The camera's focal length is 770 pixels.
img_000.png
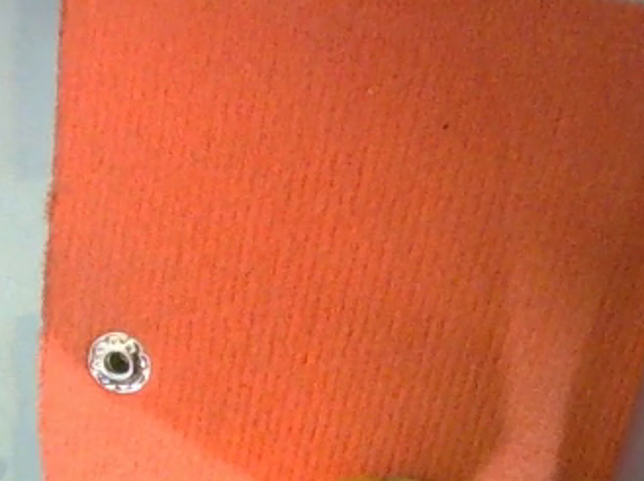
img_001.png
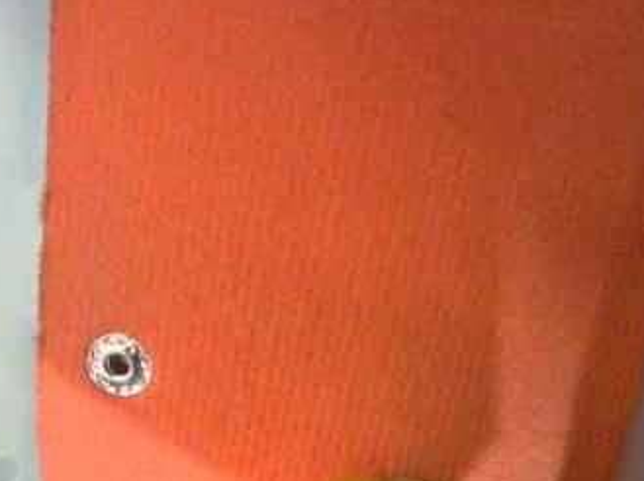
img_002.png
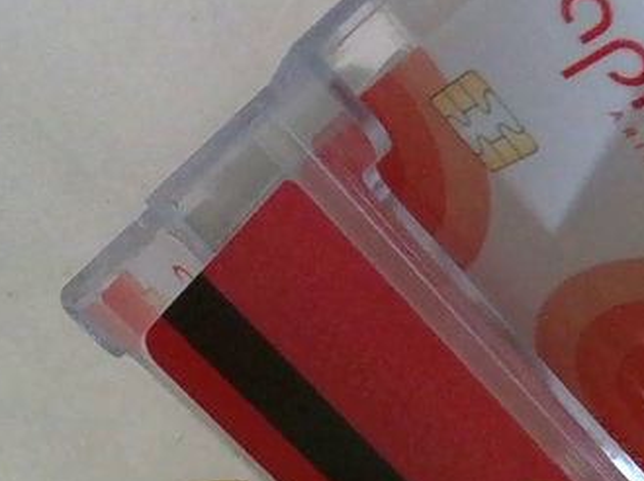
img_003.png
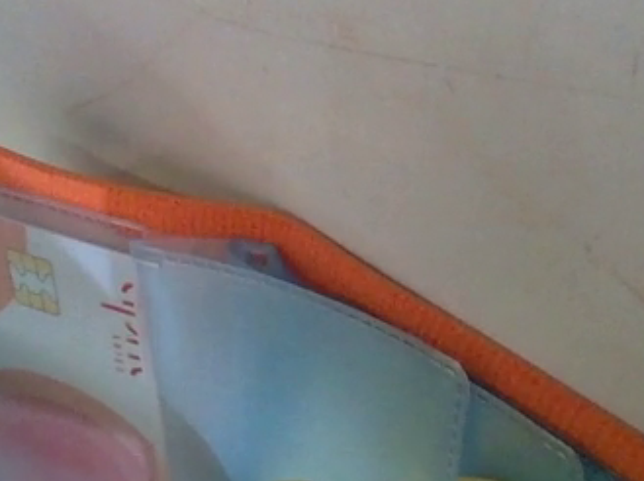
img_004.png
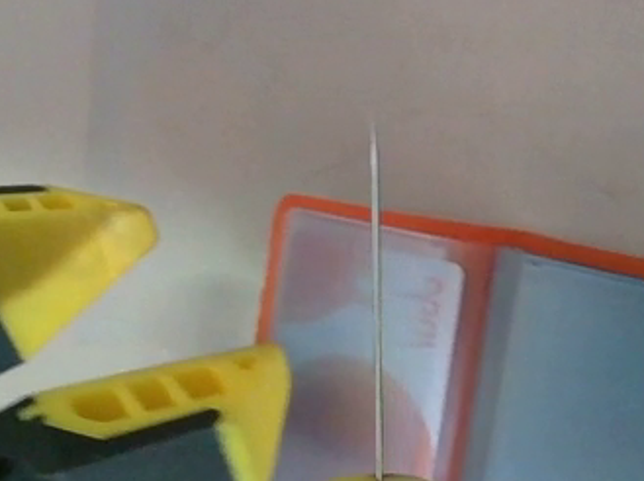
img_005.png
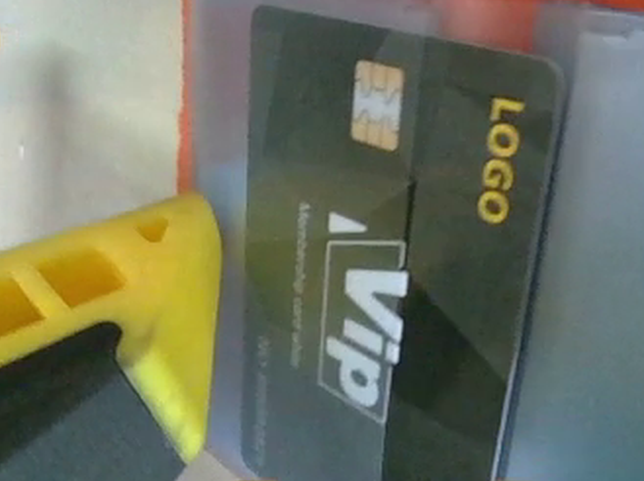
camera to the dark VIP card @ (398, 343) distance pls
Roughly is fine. 12 centimeters.
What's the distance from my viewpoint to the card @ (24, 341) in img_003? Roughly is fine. 13 centimeters.
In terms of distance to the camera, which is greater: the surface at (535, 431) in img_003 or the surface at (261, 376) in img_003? The surface at (261, 376) in img_003.
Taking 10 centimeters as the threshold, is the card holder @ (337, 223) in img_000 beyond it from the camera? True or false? False.
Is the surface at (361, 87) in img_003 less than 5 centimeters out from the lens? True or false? False.
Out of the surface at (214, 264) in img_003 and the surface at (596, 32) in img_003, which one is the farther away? The surface at (214, 264) in img_003.
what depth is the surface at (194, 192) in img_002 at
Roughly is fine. 15 centimeters.
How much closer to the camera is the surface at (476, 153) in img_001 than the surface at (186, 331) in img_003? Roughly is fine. 3 centimeters.
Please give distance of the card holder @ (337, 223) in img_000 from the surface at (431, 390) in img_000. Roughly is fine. 2 centimeters.
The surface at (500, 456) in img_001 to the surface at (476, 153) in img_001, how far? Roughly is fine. 4 centimeters.
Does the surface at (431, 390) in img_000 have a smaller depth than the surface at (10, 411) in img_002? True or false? True.
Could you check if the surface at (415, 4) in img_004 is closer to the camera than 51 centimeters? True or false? True.
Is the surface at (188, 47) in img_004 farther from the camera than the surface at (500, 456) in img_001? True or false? True.
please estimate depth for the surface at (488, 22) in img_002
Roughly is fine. 7 centimeters.
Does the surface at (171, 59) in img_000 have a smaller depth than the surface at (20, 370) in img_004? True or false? True.
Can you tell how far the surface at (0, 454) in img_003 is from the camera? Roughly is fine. 15 centimeters.
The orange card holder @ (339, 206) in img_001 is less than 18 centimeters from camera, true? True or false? True.
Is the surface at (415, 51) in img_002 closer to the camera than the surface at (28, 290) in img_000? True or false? True.
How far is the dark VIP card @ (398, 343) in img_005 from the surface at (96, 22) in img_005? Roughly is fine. 11 centimeters.
